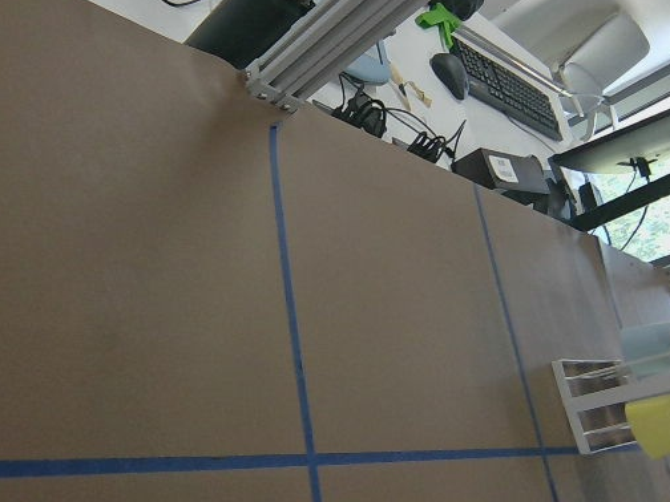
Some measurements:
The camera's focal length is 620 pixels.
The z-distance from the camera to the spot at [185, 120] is 55.6 centimeters.
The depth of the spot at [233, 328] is 50.4 centimeters.
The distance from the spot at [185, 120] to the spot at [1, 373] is 27.5 centimeters.
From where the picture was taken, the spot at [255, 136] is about 61.2 centimeters away.
